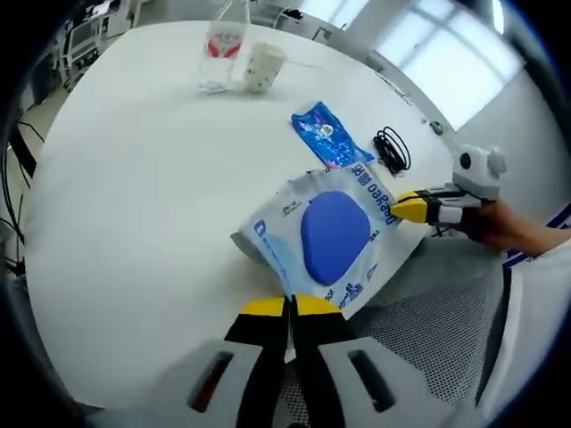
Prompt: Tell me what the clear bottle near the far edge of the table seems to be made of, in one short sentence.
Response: It seems to be made of clear plastic.

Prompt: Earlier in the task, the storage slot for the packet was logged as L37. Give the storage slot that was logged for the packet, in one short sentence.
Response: The packet's storage slot was logged as L37.

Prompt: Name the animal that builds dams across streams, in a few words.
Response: The beaver

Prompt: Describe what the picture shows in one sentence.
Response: A fisheye view shows yellow-tipped grippers at a white packet with a blue lid on a white table, with a blue packet, a coiled black cable, a bottle and a cup also on the table.

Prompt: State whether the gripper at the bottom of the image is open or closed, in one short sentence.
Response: The gripper's fingers are closed together.

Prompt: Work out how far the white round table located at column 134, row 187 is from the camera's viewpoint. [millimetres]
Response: Approximately 136 mm

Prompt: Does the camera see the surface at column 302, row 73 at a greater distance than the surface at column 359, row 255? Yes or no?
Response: Yes

